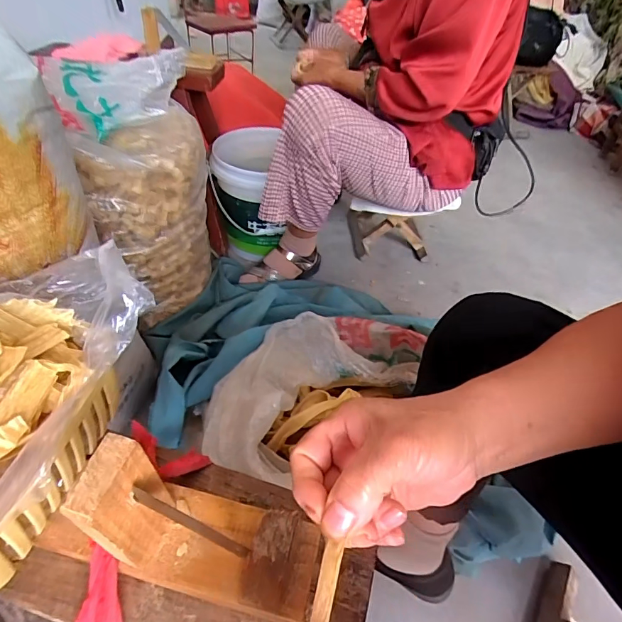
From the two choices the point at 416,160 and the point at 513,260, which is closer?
the point at 416,160

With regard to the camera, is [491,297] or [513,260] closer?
[491,297]

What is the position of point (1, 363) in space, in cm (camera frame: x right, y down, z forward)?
(-19.1, 3.3, 25.5)

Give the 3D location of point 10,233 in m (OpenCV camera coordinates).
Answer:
(-0.302, -0.078, 0.414)

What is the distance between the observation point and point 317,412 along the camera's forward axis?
0.618 meters

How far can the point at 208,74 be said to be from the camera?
86.6 cm

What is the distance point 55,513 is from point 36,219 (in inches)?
11.77

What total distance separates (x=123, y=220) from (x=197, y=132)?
0.716 feet

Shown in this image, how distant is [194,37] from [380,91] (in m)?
2.148

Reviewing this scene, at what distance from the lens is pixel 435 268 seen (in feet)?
3.728

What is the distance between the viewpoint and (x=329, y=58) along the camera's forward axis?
2.870ft

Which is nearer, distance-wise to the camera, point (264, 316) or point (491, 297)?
point (491, 297)

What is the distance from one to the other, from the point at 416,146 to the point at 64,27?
4.385 ft

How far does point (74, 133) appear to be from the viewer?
0.610 m

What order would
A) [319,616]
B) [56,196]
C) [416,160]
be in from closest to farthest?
[319,616]
[56,196]
[416,160]

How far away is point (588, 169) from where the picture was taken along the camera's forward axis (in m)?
1.624

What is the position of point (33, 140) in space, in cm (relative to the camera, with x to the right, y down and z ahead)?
(-27.7, -17.0, 41.2)

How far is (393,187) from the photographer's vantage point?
2.852ft

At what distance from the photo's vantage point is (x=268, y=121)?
58.41 inches

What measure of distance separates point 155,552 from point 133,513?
0.191ft

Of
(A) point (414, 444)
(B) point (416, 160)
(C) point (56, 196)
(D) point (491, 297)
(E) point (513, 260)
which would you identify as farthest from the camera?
(E) point (513, 260)

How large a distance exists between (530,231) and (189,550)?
1.297 m

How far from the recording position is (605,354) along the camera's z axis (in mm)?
283
